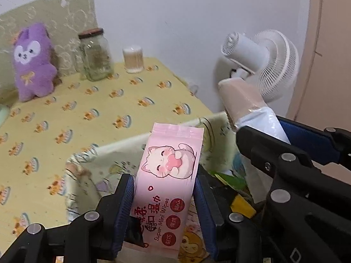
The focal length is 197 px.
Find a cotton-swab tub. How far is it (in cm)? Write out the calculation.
Pixel: (133, 60)
Edge pixels: (123, 61), (143, 59)
Size in the image = sqrt((143 - 123)^2 + (61 - 59)^2) = 20 px
Actual size ≈ 5.5 cm
Depth = focal length * actual size / size in the image = 197 * 5.5 / 20 = 54.2 cm
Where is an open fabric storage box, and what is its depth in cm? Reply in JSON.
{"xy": [83, 161], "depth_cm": 16.0}
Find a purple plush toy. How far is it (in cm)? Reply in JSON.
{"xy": [34, 62], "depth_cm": 42.8}
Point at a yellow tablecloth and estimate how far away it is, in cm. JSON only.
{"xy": [64, 123], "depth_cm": 37.2}
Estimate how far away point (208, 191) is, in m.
0.101
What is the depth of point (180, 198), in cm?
11.4
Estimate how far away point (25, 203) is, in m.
0.223
